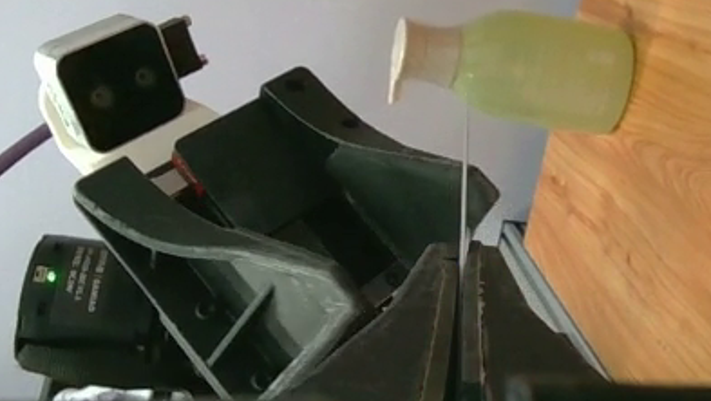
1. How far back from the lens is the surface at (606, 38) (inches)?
22.7
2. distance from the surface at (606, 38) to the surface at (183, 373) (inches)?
15.7
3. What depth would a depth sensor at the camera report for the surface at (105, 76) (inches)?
11.9
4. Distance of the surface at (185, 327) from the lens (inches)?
10.4
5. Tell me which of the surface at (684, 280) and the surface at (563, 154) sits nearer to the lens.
surface at (684, 280)
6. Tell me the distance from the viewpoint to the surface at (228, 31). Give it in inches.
29.3
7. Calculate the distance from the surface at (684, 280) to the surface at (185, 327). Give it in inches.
13.4
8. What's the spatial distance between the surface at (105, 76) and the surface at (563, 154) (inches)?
19.4
